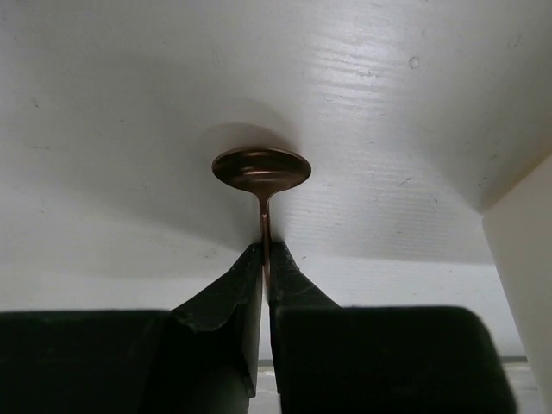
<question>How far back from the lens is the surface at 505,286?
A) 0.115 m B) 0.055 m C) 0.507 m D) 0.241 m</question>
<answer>A)</answer>
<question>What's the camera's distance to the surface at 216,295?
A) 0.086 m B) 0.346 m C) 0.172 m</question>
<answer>A)</answer>
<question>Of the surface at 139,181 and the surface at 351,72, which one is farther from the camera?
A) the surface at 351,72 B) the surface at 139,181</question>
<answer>B)</answer>
